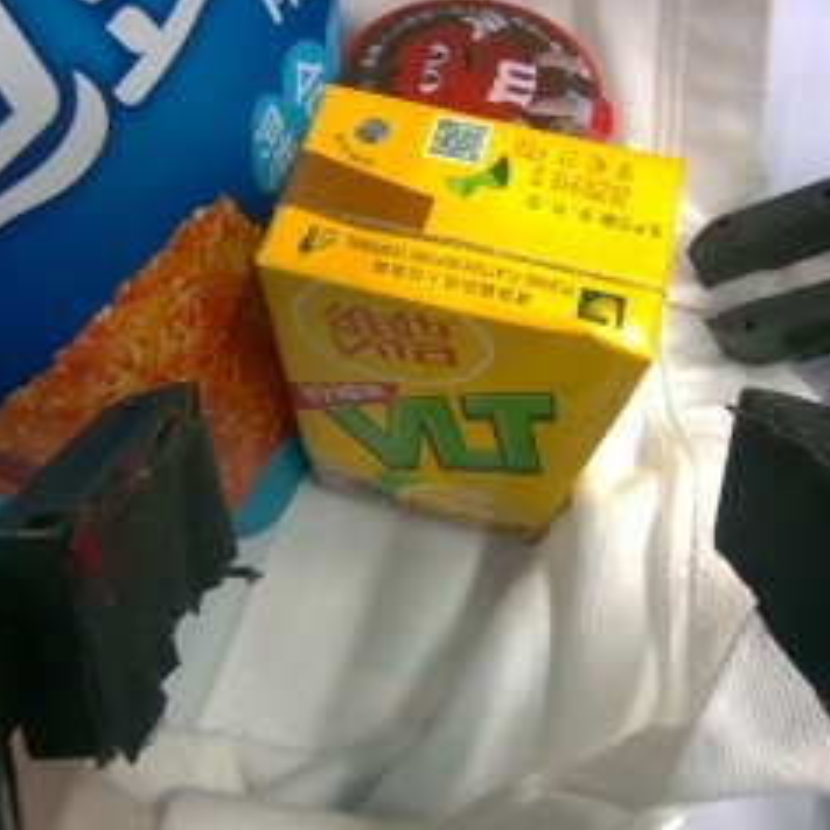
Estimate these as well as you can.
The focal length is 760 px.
gripper opening for the small yellow cardboard drink carton: 6.0 centimeters
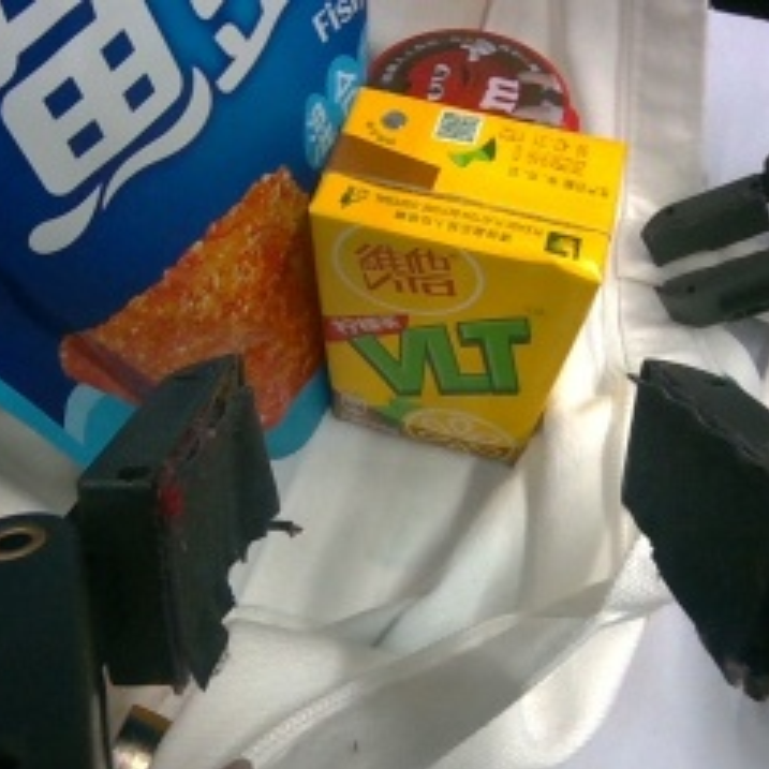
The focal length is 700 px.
gripper opening for the yellow cardboard drink carton: 6.0 centimeters
